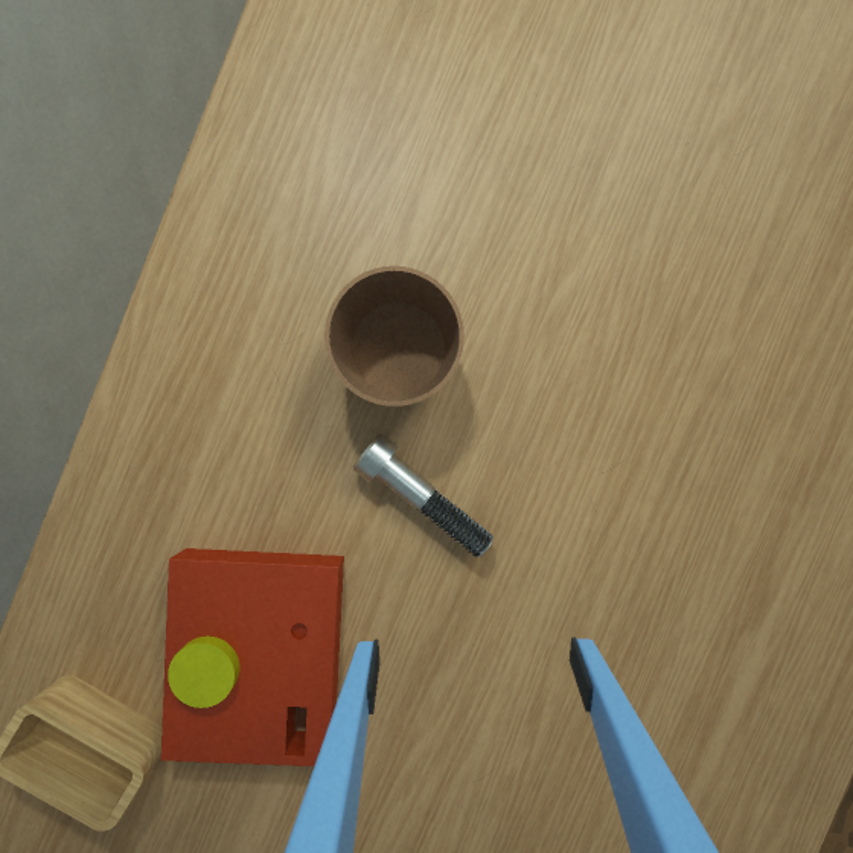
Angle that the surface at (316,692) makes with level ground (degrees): 0
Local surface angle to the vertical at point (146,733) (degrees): 0
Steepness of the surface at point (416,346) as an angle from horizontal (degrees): 0
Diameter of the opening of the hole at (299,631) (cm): 1
